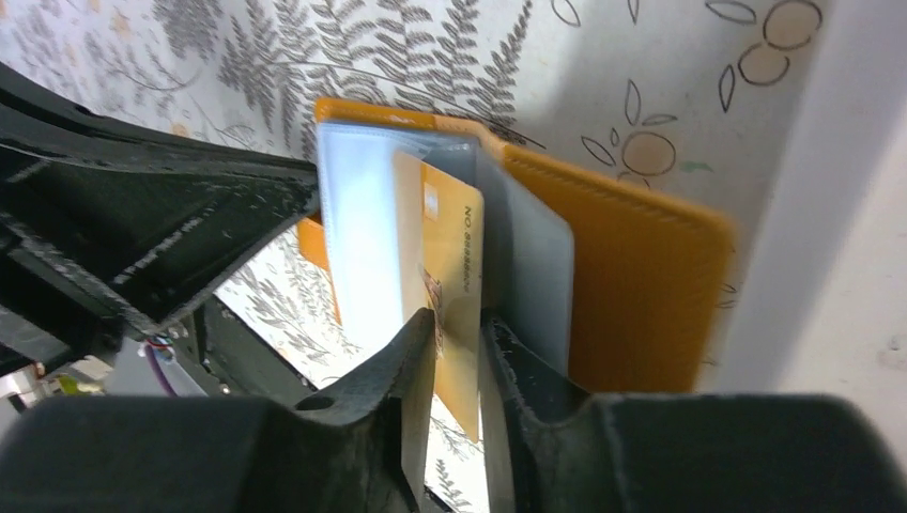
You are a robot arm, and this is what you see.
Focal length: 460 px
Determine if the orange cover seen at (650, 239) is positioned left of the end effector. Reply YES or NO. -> NO
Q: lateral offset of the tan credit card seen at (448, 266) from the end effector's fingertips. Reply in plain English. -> Looks like 0.2 cm to the left.
